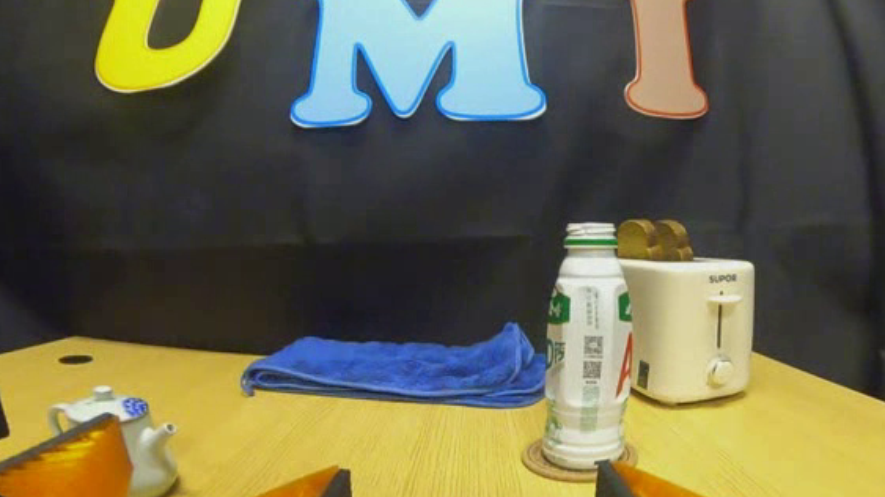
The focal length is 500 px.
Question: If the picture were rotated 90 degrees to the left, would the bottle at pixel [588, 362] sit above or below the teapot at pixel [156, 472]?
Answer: above

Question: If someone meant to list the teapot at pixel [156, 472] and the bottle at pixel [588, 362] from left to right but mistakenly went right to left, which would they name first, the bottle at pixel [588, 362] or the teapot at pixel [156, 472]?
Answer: the bottle

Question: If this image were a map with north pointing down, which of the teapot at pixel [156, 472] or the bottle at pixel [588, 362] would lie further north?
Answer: the teapot

